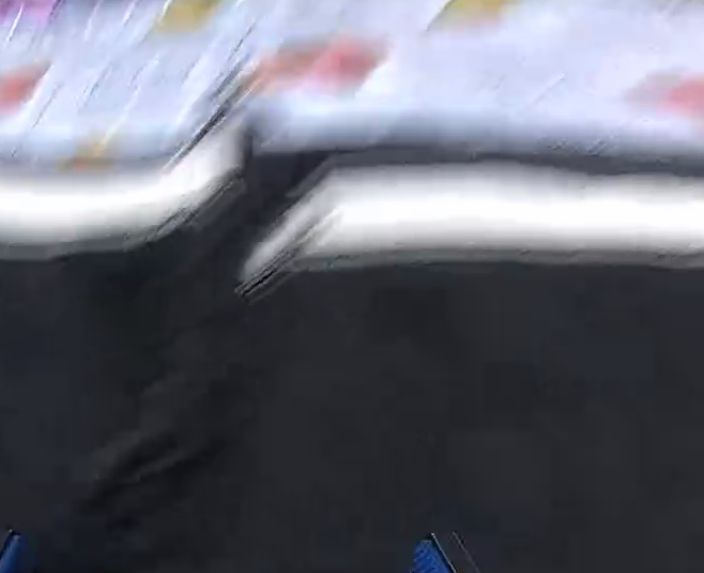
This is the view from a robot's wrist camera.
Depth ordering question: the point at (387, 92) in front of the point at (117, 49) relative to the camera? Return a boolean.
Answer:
True
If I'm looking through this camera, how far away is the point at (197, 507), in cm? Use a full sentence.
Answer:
The point at (197, 507) sits 17.6 cm from the camera.
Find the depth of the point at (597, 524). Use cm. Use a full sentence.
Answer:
Along the camera's viewing axis, the point at (597, 524) is 17.1 cm out.
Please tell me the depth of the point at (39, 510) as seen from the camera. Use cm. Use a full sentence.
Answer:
From where the picture was taken, the point at (39, 510) is about 16.9 cm away.
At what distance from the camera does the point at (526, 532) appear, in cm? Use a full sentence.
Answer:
The distance between the lens and the point at (526, 532) is 17.1 cm.
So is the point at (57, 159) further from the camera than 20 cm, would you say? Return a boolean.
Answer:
True
